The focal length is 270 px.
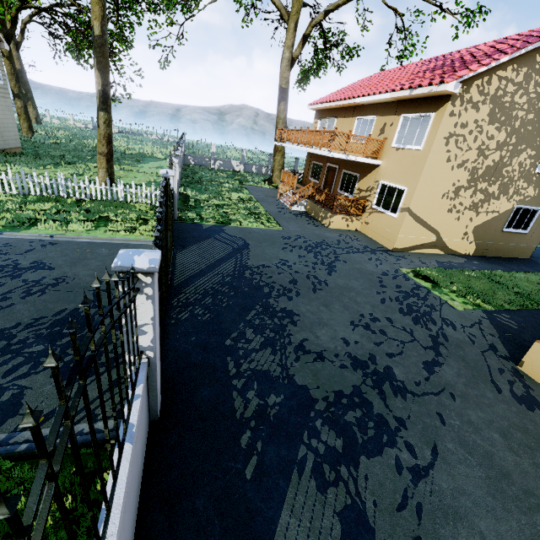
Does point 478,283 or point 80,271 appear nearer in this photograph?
point 80,271

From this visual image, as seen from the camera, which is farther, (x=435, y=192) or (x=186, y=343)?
(x=435, y=192)

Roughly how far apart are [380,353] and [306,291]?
274 centimetres

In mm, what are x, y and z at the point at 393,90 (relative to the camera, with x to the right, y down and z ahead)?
(5766, -8363, 12594)

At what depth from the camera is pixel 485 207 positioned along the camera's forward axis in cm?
1336

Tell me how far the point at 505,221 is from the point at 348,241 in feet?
28.2

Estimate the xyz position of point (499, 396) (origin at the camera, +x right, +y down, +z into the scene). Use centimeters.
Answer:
(462, 255, 545)

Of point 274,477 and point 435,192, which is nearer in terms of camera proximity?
point 274,477

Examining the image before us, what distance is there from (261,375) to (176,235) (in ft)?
23.8

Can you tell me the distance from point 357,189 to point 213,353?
13.9m

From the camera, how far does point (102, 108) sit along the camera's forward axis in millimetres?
12492

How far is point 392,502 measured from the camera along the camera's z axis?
345cm

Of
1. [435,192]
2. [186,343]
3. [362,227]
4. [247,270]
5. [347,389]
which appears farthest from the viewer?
[362,227]

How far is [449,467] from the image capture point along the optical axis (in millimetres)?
3984

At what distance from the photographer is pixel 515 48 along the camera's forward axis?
32.7ft

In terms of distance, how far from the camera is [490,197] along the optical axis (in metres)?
13.2

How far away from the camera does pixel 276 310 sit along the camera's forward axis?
696cm

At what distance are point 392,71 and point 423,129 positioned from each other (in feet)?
32.0

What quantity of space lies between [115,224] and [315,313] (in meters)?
8.22

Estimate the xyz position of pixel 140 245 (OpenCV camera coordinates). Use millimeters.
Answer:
(-4351, -808, 9070)

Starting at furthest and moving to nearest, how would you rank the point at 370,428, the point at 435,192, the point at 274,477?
the point at 435,192
the point at 370,428
the point at 274,477

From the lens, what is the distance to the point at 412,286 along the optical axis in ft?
31.7

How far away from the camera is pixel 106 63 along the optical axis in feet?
39.2
